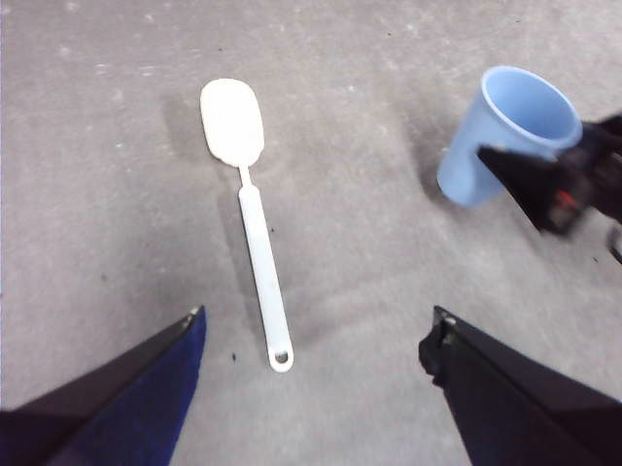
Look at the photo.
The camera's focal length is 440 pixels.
Q: Measure the sideways offset of the brush from the jaws. I need it in mm. A rough figure will do.
A: 55 millimetres left
Q: Measure the sideways offset of the cup from the jaws. I need it in mm. A rough figure will do.
A: 146 millimetres right
Q: How far forward, along the gripper's axis, is the cup from the tips of the jaws (mm)? A rough figure will do.
A: ~236 millimetres
